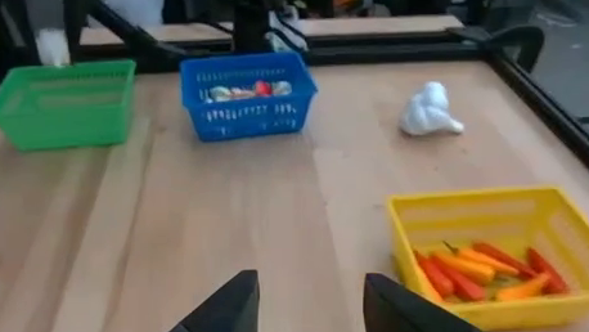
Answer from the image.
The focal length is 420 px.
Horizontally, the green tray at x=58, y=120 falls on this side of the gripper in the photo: left
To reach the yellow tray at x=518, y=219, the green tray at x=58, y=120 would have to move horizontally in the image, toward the right.
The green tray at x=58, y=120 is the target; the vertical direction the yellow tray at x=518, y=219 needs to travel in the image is up.
